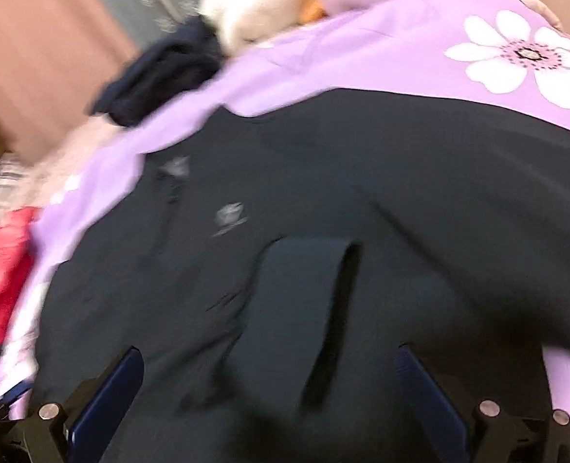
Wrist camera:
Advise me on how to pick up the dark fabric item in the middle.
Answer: Pinch a raised fold gently and lift slowly so the fabric doesn't slip.
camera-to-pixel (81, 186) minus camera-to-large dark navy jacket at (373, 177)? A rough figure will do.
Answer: Pixel (81, 186) is farther by 37 centimeters.
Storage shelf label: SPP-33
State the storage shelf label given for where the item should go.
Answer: The storage shelf label is SPP-33.
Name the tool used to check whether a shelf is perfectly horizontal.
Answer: A spirit level
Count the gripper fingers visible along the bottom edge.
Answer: Two fingers
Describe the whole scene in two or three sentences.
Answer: A large dark garment is spread out over a light purple cloth with a white floral pattern. Some blurry items, including a red one on the left and a pale one at the top, lie around it. Two dark gripper fingers reach in from the bottom.
